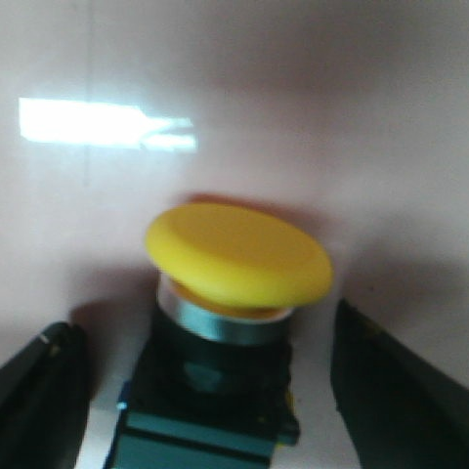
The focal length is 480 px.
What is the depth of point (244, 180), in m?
0.118
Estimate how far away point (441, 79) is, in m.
0.111
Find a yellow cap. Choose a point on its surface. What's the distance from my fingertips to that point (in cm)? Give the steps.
Where the fingertips would meet: pixel (210, 355), depth ≈ 11.7 cm
Yellow cap: pixel (236, 256), depth ≈ 8.6 cm
Ahead = object depth - fingertip depth = 8.6 - 11.7 = -3.1 cm
Right of the fingertips ≈ 0.4 cm
Down from the fingertips ≈ -2.6 cm
Straight-line distance = √(ahead² + right² + down²) = √((-3.1)² + 0.4² + (-2.6)²) = 4.1 cm
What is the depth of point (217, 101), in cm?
11.4
